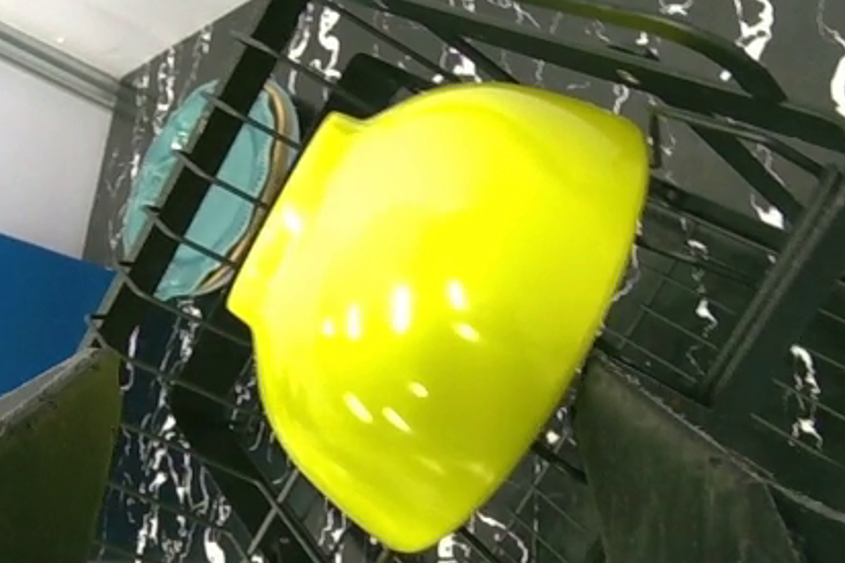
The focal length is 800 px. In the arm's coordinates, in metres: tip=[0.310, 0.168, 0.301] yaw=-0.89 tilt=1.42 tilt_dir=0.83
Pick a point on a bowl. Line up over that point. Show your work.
Bowl: at (442, 301)
Where the gripper would land: (346, 376)
Gap right in the image ~ 0.022 m
Gap up in the image ~ 0.008 m
Image right, in the arm's axes = (cos(yaw), sin(yaw)) = (cos(-0.89), sin(-0.89)) = (0.629, -0.777)
Image up, in the arm's axes = (-sin(yaw), cos(yaw)) = (0.777, 0.629)
Move = gap right * image right + gap up * image up = 0.022 * (0.629, -0.777) + 0.008 * (0.777, 0.629) = (0.020, -0.012) m
Target = tip + move = (0.310, 0.168) + (0.020, -0.012) = (0.330, 0.156) m
Length of the move = sqrt(0.020**2 + (-0.012)**2) = 0.023 m
Lined up before moving (within 0.02 m)? 0.023 >= 0.02, so no
